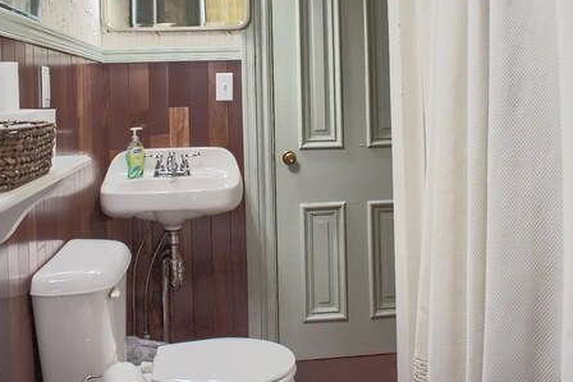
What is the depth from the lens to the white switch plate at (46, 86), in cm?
144.7
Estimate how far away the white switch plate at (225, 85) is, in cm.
223.0
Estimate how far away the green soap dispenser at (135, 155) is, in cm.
210.0
